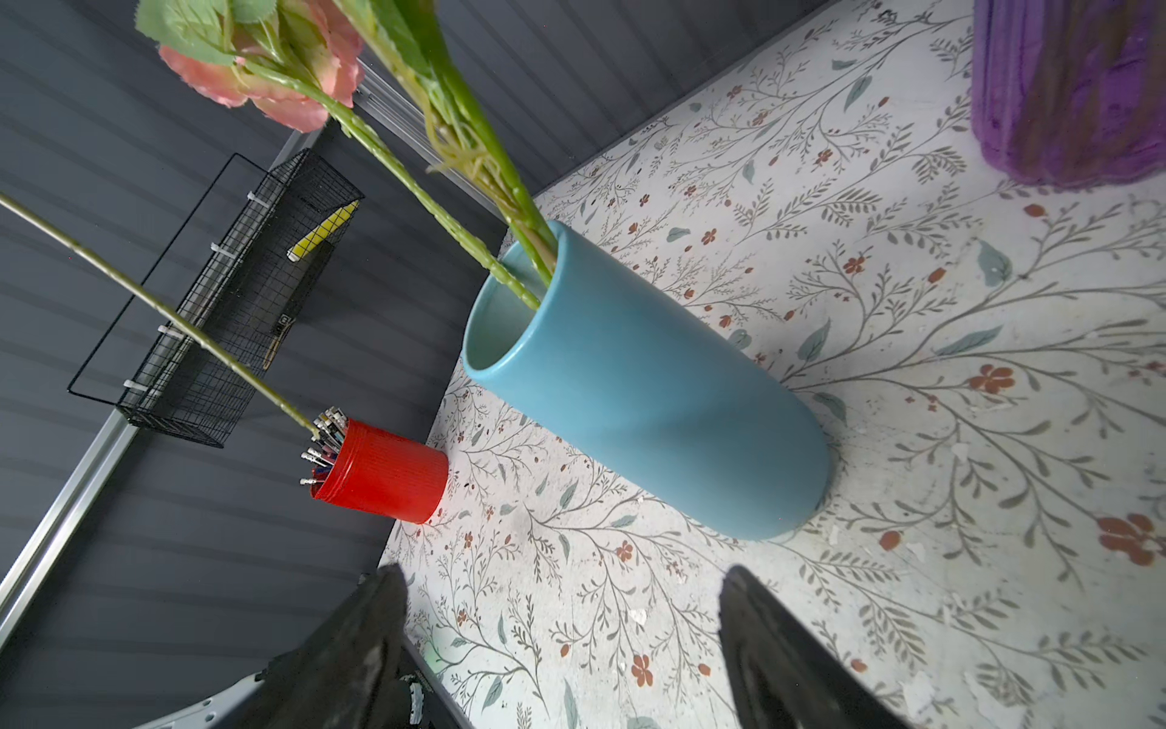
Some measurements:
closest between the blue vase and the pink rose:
the blue vase
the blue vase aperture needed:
7.6 cm
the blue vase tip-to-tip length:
21.7 cm
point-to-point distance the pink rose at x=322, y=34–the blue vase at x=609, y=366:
18.4 cm
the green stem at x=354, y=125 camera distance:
17.4 cm
